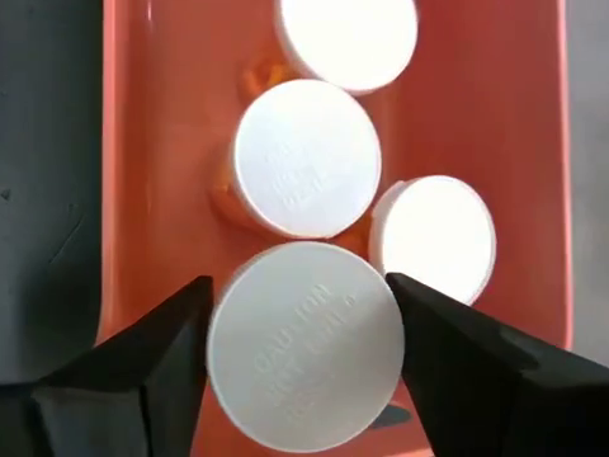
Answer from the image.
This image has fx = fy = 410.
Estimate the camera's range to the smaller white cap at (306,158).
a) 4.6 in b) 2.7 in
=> a
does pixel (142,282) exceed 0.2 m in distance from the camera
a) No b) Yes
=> a
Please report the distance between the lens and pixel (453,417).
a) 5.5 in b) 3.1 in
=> b
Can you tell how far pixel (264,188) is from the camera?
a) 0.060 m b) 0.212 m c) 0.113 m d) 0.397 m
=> c
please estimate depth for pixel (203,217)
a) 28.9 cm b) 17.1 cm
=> b
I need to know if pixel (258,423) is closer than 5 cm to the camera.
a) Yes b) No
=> b
